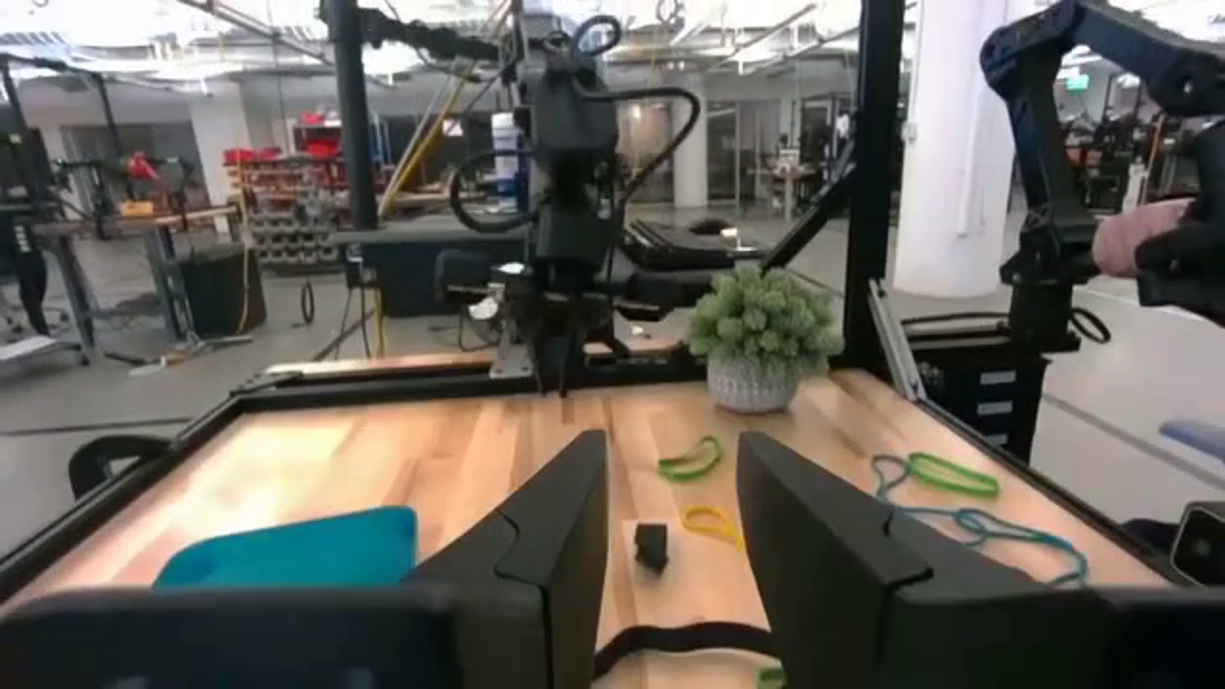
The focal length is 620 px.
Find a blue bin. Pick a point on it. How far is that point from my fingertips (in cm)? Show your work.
Where the fingertips would meet: at (675, 459), depth: about 11.0 cm
Blue bin: at (351, 548), depth: about 35.9 cm
Ahead = object depth - fingertip depth = 35.9 - 11.0 = 24.9 cm
Right of the fingertips: about -16.5 cm
Down from the fingertips: about 9.6 cm
Total distance = sqrt(ahead^2 + right^2 + down^2) = sqrt(24.9^2 + (-16.5)^2 + 9.6^2) = 31.4 cm
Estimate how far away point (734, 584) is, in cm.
38.6
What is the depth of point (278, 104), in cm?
432.8
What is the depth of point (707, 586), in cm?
38.5
